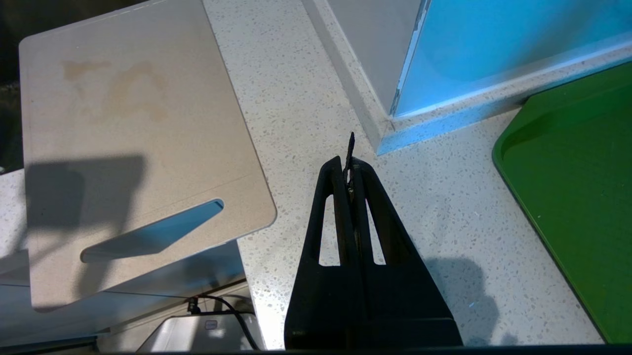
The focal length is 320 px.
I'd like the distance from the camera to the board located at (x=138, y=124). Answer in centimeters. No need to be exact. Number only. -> 37
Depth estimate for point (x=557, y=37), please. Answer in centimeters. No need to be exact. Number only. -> 30
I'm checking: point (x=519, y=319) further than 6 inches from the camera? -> Yes.
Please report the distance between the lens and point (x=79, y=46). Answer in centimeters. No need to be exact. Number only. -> 42
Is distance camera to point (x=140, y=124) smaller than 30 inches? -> Yes.
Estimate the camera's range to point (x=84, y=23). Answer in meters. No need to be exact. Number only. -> 0.44
